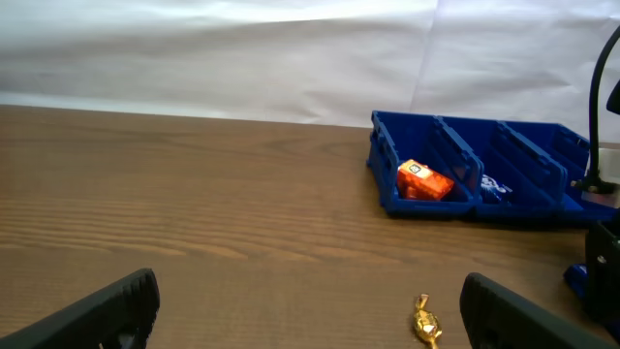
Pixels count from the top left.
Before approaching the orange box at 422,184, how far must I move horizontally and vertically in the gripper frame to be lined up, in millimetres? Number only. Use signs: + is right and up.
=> [128, -107]
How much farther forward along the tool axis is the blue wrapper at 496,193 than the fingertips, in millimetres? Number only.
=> 293
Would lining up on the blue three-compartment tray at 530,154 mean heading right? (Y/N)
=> Y
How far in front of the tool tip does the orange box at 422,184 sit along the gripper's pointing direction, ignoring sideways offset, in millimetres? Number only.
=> 275
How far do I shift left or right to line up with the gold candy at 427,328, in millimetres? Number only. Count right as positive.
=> 96
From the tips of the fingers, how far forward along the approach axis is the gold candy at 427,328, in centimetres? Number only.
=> 11
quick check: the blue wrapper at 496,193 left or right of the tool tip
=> right
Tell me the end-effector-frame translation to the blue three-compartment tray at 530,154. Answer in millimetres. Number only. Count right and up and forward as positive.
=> [270, -80, 315]
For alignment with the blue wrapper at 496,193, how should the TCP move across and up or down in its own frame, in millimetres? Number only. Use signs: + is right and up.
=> [230, -126]
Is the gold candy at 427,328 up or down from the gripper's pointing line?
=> down
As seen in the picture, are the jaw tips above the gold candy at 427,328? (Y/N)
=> Y
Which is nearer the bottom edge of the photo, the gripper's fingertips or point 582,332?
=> point 582,332
